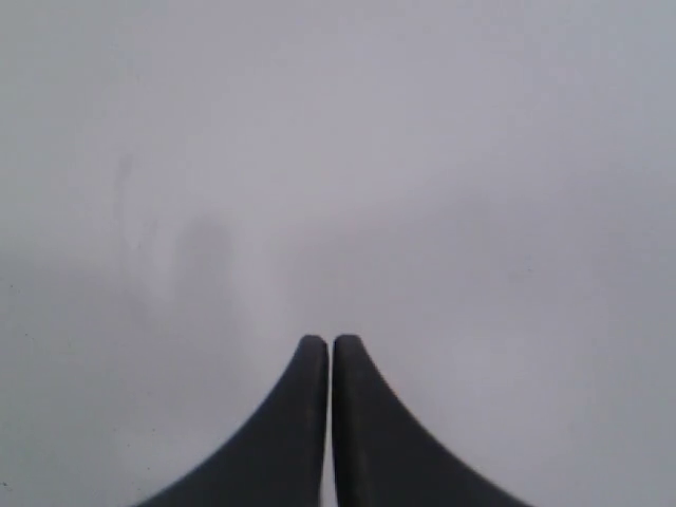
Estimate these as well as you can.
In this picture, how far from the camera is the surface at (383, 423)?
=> Along the camera's viewing axis, the surface at (383, 423) is 80 mm out.
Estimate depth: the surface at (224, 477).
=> The surface at (224, 477) lies at roughly 65 mm from the camera.
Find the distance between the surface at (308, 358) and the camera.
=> The range from the camera to the surface at (308, 358) is 102 mm.
